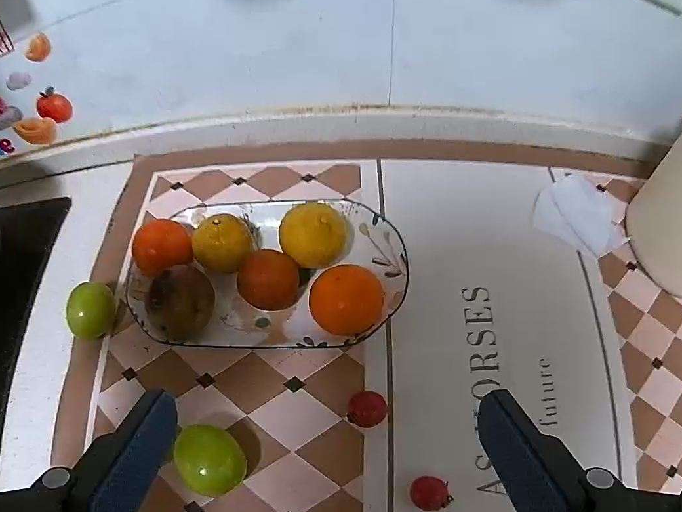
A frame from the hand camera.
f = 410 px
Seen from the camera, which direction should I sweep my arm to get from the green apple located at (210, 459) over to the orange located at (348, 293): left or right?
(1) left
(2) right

(2) right

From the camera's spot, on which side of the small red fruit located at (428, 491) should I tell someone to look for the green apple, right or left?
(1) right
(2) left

(2) left

